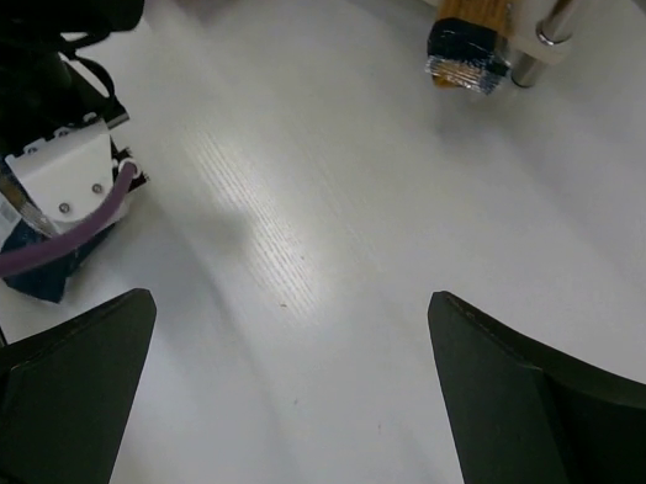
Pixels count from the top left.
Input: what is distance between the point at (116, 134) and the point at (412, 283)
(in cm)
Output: Roughly 31.8 centimeters in a straight line.
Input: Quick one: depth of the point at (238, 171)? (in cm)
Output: It's roughly 45.7 centimeters from the lens.
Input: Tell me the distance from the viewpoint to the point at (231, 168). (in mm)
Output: I'd say 458 millimeters.
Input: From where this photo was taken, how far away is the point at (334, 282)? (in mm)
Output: Roughly 429 millimeters from the viewpoint.
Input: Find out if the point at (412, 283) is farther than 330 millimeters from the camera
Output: Yes
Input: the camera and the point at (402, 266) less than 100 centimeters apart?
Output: Yes
